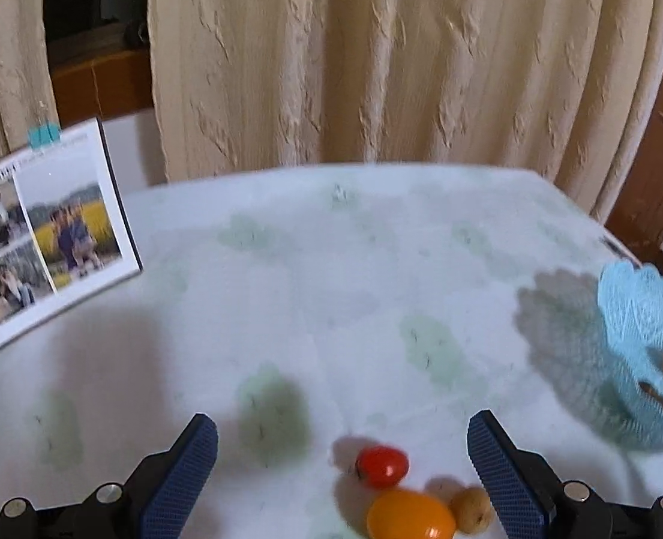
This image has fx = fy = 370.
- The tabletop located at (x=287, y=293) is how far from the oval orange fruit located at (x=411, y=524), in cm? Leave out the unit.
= 19.4
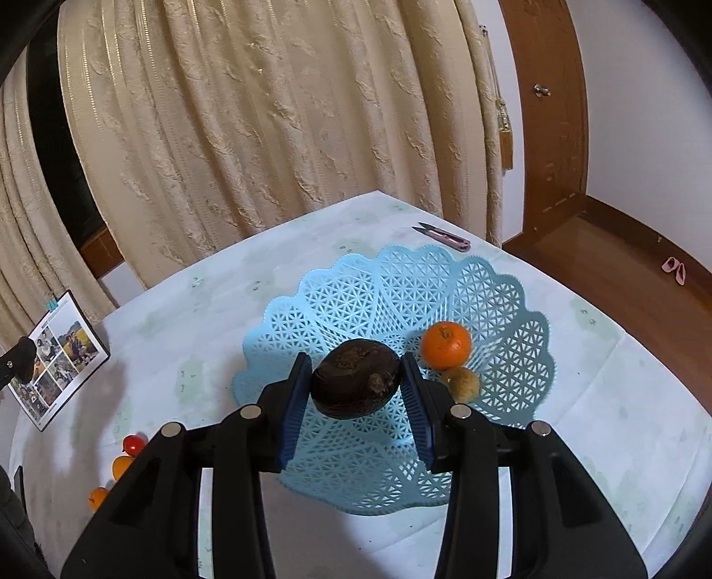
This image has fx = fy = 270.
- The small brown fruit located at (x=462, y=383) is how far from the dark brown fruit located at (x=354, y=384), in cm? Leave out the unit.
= 9.6
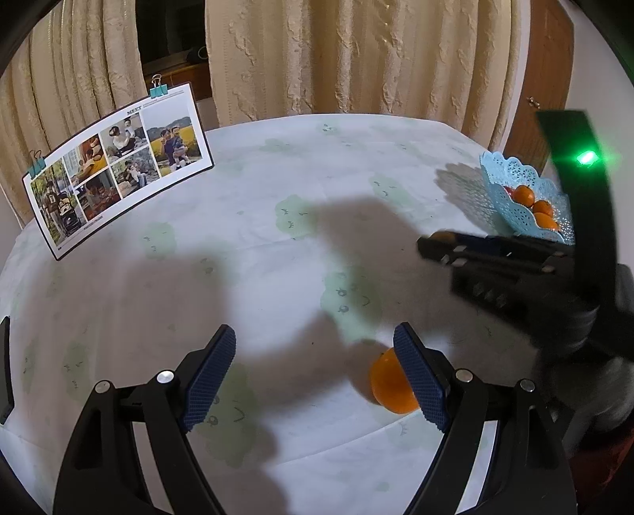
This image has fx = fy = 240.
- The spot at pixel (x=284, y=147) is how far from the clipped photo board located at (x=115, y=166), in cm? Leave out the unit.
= 26.3
